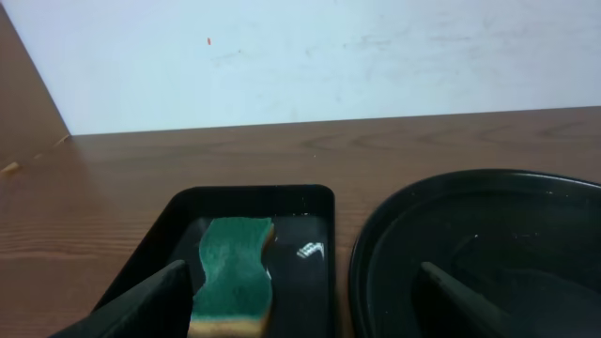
how far away is the green sponge at (232, 299) from the camera in this shot
Answer in a sentence. -> The distance between the lens and the green sponge at (232, 299) is 24.1 centimetres.
sideways + vertical offset from gripper axis to the green sponge at (232, 299)
Answer in a sentence. -> To point right at the green sponge at (232, 299), I need to shift 5.5 centimetres to the left and 12.6 centimetres down.
